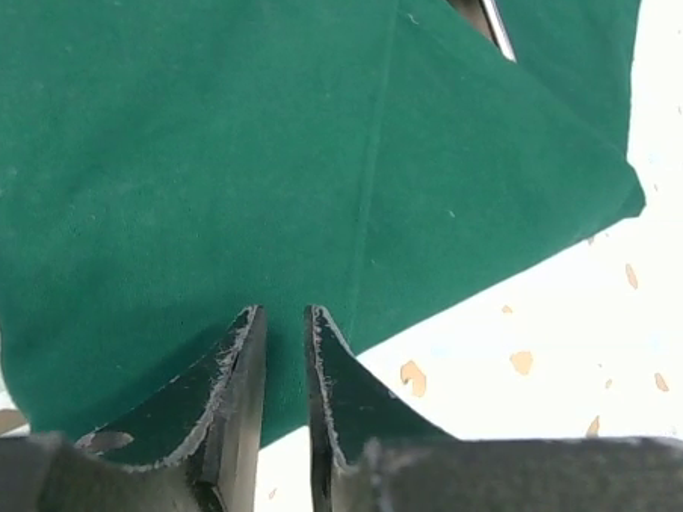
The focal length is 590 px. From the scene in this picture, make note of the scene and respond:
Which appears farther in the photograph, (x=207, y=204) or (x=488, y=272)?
(x=488, y=272)

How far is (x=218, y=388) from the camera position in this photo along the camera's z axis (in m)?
0.093

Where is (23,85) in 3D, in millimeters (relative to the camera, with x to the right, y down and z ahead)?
(-81, -43, 144)

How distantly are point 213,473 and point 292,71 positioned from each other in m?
0.142

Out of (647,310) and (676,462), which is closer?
(676,462)

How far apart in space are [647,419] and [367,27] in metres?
0.314

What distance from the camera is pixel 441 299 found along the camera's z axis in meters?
0.226

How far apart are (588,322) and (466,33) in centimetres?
19.6

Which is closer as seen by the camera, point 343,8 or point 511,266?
point 343,8

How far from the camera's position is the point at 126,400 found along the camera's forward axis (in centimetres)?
14.8

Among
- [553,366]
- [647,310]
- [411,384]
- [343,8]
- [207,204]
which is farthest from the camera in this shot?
[647,310]

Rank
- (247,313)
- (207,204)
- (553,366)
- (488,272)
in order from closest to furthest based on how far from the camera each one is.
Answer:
(247,313), (207,204), (488,272), (553,366)

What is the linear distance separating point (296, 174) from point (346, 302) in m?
0.044

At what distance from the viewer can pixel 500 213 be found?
25.3cm

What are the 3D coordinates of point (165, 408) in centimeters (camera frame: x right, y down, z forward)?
(-2.5, 2.2, 8.6)

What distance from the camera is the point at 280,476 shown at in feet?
0.760

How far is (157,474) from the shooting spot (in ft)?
0.145

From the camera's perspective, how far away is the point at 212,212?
164mm

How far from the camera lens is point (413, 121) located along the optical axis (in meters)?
0.227

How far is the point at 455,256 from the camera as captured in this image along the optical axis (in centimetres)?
23.1

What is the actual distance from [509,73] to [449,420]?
0.165 m

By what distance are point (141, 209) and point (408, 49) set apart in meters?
0.133

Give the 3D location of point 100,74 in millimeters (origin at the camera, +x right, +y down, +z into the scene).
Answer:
(-65, -49, 154)
